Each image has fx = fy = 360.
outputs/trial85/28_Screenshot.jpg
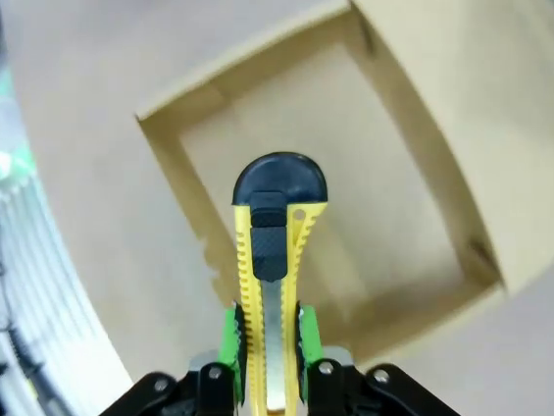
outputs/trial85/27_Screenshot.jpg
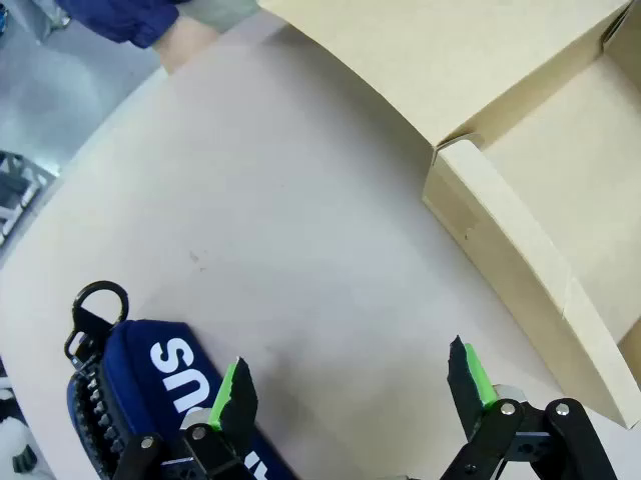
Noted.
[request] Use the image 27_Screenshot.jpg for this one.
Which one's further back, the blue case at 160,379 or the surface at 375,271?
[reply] the surface at 375,271
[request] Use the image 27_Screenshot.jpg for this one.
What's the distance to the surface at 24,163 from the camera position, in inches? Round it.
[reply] approx. 54 inches
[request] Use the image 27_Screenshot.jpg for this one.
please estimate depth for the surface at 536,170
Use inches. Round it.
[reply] approx. 9 inches
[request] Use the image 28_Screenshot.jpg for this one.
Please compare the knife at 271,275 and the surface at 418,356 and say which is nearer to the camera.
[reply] the knife at 271,275
